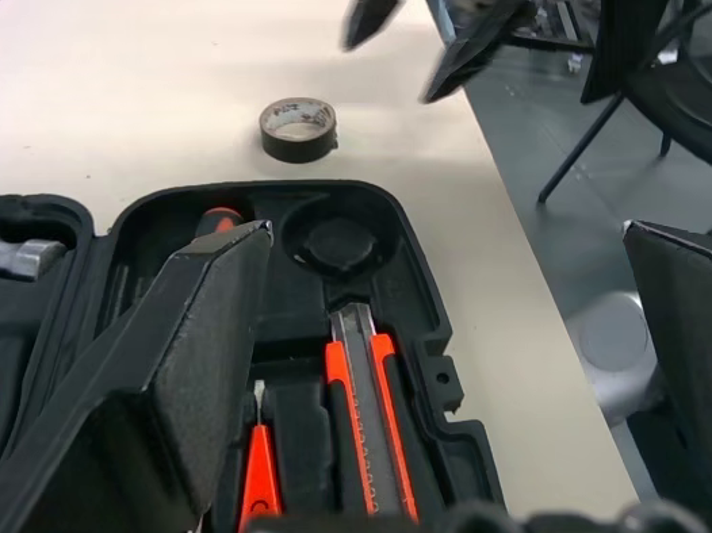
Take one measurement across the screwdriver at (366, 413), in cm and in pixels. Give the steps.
Real size ≈ 2.3 cm
Edges: (334, 418), (394, 410)
Size in the image = √((394 − 334)² + (418 − 410)²) = 61 px
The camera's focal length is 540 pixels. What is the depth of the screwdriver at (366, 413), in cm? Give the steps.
Depth = focal length × real size ÷ size in the image = 540 × 2.3 ÷ 61 = 20.4 cm
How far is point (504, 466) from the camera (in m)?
0.213
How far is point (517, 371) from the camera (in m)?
0.244
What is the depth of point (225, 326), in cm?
7.9
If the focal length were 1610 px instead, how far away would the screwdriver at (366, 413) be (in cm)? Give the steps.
Depth = focal length × real size ÷ size in the image = 1610 × 2.3 ÷ 61 = 60.7 cm
